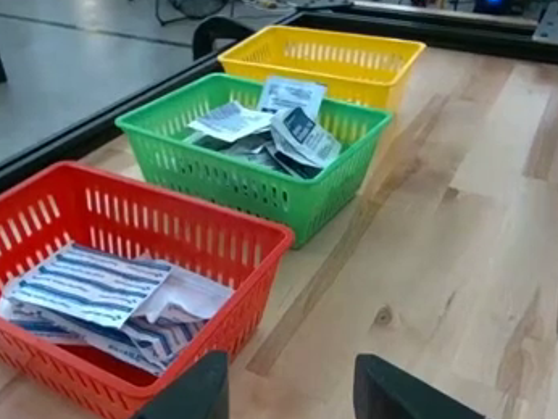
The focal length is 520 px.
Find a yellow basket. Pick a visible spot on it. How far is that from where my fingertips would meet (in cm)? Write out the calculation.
Where the fingertips would meet: pixel (296, 374), depth ≈ 11.0 cm
Yellow basket: pixel (352, 62), depth ≈ 49.3 cm
Ahead = object depth − fingertip depth = 49.3 − 11.0 = 38.3 cm
Right of the fingertips ≈ 8.9 cm
Down from the fingertips ≈ -22.9 cm
Distance = √(ahead² + right² + down²) = √(38.3² + 8.9² + (-22.9)²) = 45.5 cm
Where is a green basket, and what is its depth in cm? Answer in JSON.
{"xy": [187, 168], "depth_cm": 33.2}
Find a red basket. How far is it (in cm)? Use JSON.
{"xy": [79, 205], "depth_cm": 30.6}
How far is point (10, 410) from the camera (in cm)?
24.1
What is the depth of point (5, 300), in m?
0.24
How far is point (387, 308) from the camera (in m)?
0.29
